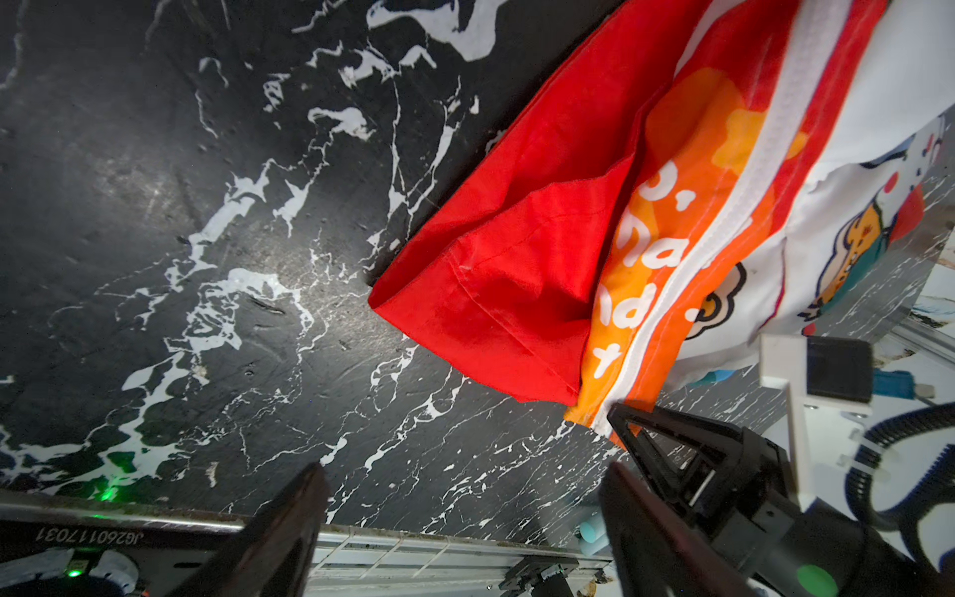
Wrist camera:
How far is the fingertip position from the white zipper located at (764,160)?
6.1 in away.
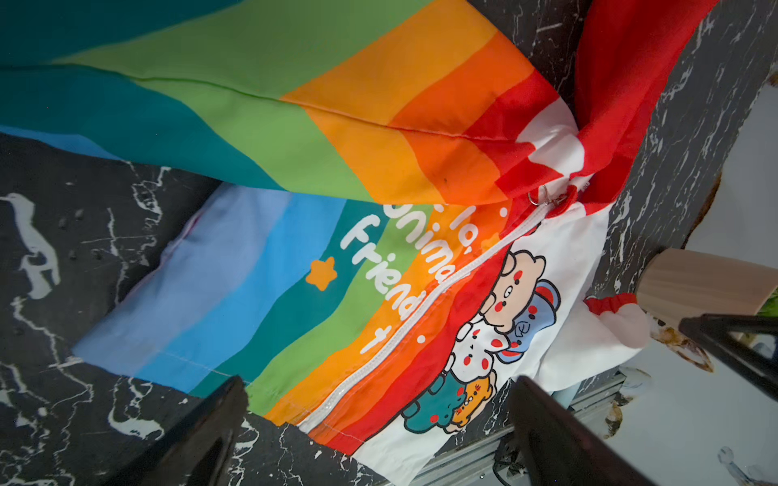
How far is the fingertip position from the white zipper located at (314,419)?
7.1 in away.
